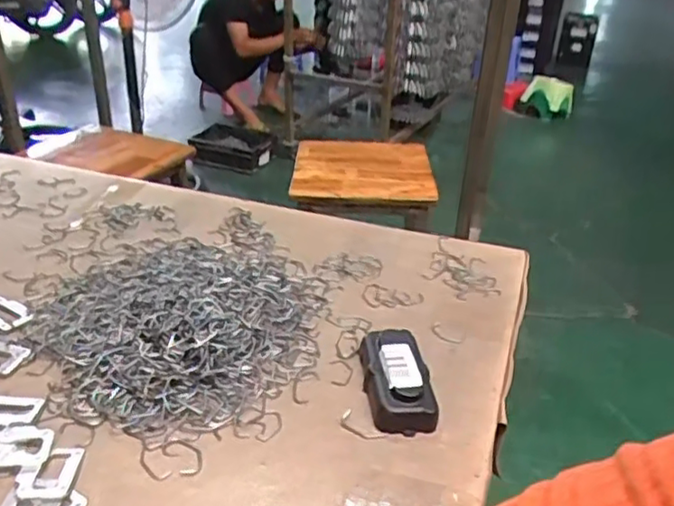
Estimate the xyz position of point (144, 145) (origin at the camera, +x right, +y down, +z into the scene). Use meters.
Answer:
(-0.430, -0.239, 1.447)

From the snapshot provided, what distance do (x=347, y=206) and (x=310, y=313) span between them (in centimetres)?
71.2

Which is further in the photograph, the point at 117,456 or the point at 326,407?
the point at 326,407

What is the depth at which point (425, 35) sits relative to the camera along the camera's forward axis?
269.8cm

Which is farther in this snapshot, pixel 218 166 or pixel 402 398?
pixel 218 166

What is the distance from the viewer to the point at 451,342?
60.5cm

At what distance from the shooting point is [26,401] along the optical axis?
51.2 centimetres

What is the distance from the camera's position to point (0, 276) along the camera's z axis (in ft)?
2.220

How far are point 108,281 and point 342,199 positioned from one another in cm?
68.4

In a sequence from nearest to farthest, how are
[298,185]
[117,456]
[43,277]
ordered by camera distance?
[117,456]
[43,277]
[298,185]

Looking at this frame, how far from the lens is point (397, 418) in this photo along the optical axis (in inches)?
19.71

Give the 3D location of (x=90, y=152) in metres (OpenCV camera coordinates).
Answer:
(-0.538, -0.220, 1.419)

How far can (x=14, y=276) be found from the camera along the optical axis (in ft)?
2.213

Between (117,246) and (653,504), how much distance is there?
24.25 inches

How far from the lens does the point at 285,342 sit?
588 mm

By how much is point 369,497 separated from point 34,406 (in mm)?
271

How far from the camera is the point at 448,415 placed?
0.519 metres

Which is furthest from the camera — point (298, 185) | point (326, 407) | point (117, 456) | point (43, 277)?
point (298, 185)

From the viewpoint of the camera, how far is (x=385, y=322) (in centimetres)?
62.8

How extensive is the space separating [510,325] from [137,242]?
41.7 centimetres

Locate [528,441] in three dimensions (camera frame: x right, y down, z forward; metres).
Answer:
(0.472, 0.465, 1.603)

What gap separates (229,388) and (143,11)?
82.23 inches

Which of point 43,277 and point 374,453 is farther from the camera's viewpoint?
point 43,277
